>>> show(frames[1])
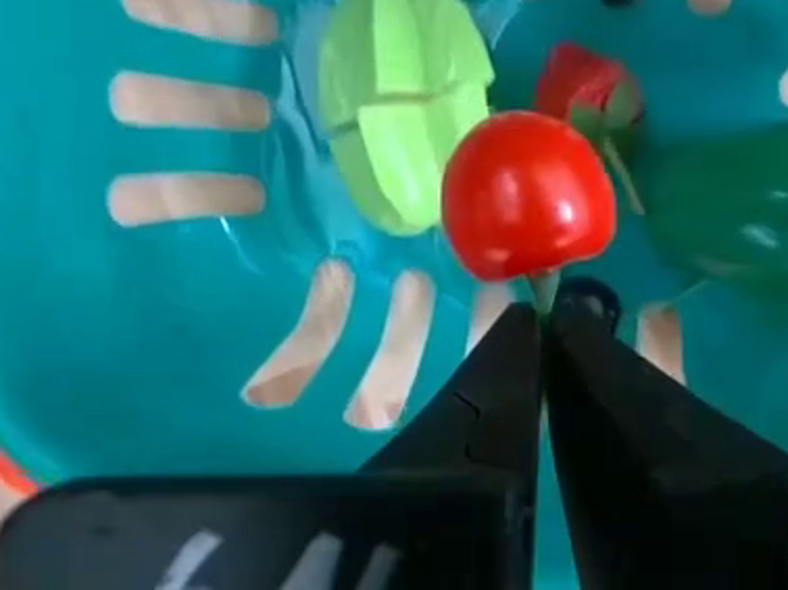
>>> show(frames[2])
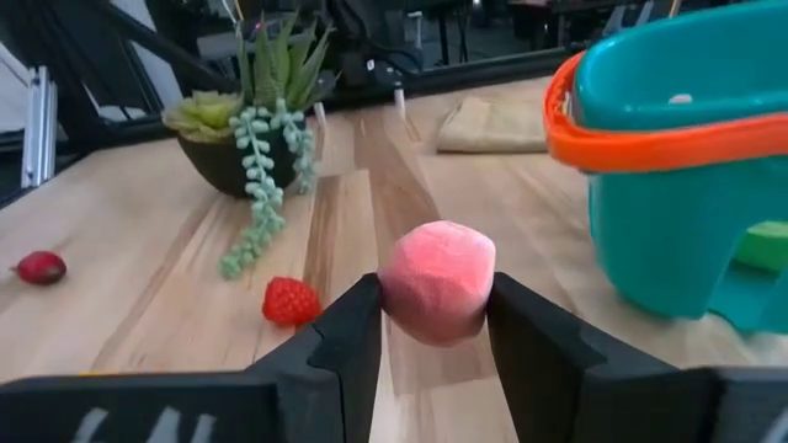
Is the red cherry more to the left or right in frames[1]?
Right.
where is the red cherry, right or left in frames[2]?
Left.
